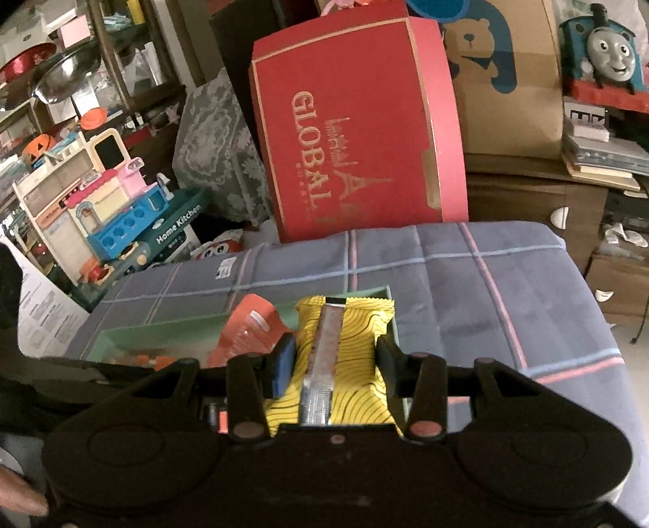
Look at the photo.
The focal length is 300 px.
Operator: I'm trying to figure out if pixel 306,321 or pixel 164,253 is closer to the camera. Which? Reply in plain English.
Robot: Pixel 306,321, it seems.
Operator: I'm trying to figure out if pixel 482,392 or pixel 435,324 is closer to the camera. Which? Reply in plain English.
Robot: Pixel 482,392, it seems.
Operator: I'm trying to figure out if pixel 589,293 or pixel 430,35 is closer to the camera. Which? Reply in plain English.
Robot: Pixel 589,293, it seems.
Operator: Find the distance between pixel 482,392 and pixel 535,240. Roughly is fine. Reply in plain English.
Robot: Around 35 centimeters.
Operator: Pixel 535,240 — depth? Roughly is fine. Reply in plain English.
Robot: The depth is 33 centimeters.
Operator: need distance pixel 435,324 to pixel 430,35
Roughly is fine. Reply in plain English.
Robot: Estimated: 40 centimeters.
